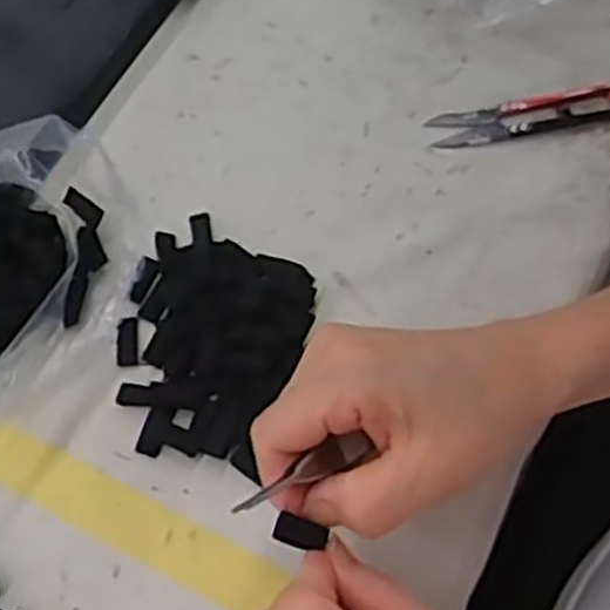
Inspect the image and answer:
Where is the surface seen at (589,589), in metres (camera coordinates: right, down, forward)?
(0.140, 0.141, 0.463)

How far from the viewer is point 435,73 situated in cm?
47.9

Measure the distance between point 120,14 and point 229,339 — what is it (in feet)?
0.658

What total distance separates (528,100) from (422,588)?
10.06 inches

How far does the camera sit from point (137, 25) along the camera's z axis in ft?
1.520

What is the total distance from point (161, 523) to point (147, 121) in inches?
8.21

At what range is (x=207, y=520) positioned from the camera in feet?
1.202

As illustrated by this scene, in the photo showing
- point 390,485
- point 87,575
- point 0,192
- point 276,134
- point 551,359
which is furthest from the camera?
point 276,134

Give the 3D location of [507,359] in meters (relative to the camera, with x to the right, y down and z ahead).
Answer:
(0.068, 0.018, 0.310)

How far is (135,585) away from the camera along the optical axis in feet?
1.163

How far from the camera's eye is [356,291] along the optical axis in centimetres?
42.0

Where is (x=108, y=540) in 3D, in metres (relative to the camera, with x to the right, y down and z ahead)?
(-0.082, 0.098, 0.361)

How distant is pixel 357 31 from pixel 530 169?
0.407 ft

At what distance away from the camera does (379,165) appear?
449 millimetres

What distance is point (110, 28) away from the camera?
45.9 centimetres

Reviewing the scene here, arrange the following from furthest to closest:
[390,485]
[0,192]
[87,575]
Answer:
[0,192] > [87,575] > [390,485]

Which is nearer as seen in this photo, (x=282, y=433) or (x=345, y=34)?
(x=282, y=433)

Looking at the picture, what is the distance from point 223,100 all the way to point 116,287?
133 mm

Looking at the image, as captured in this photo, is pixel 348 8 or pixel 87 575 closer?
pixel 87 575

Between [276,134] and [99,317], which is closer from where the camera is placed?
[99,317]

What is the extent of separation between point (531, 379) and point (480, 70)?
22.9 cm

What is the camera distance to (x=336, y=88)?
474 mm

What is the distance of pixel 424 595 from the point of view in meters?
0.353
